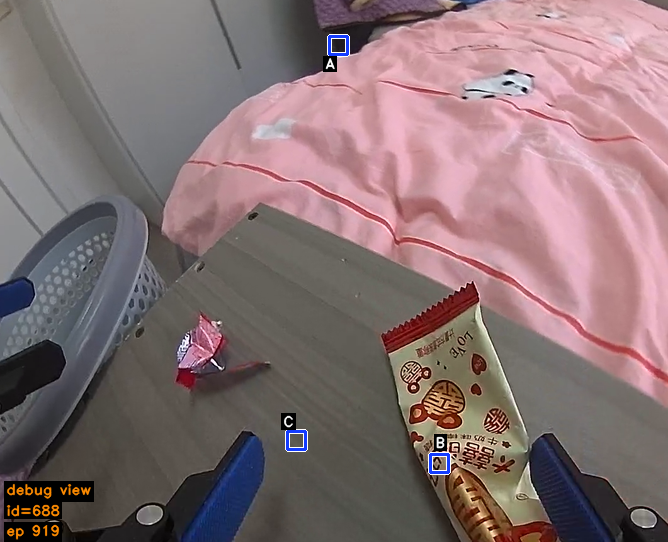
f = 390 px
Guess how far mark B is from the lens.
Somewhere near 11.0 cm.
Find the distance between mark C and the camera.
14.7 cm or so.
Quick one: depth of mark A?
It's 125.7 cm away.
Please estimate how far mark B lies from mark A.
It's about 146.0 cm.
